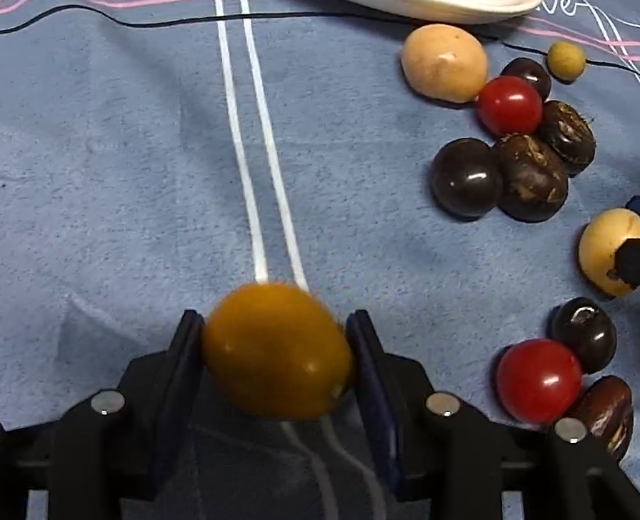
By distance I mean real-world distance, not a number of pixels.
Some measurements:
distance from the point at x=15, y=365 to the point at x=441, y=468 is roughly 12.7 cm
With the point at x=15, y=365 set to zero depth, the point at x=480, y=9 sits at 7.6 cm.
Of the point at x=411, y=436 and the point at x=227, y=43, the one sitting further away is the point at x=227, y=43.
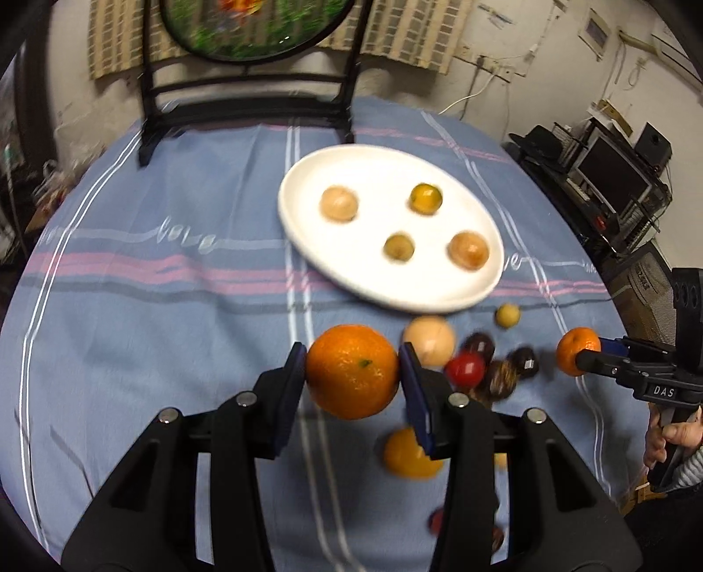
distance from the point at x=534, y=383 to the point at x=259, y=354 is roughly 26.3 cm
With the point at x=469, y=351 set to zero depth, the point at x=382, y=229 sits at 8.1 cm.
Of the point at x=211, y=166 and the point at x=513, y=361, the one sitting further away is the point at x=211, y=166.
